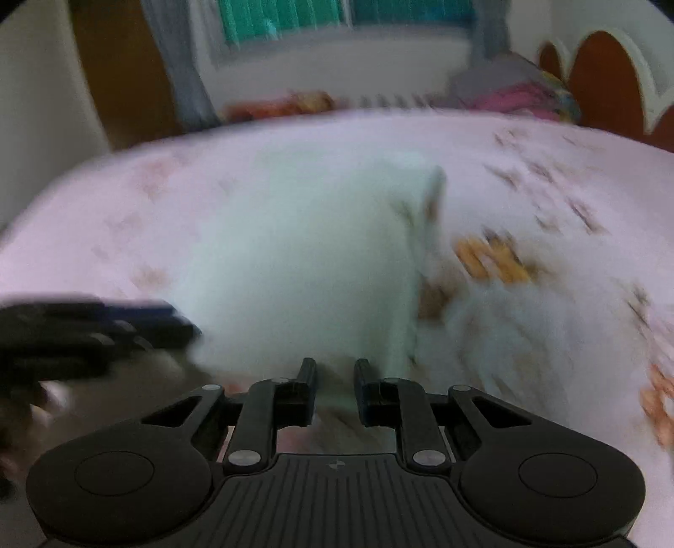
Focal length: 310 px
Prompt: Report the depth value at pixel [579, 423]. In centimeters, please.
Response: 12.1 cm

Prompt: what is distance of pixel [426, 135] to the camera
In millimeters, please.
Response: 390 mm

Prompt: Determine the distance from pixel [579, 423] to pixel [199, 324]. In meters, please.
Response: 0.232 m

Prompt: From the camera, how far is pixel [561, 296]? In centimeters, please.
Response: 18.0 cm

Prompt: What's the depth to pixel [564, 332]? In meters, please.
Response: 0.161 m

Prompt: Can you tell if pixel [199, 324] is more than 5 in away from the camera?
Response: yes

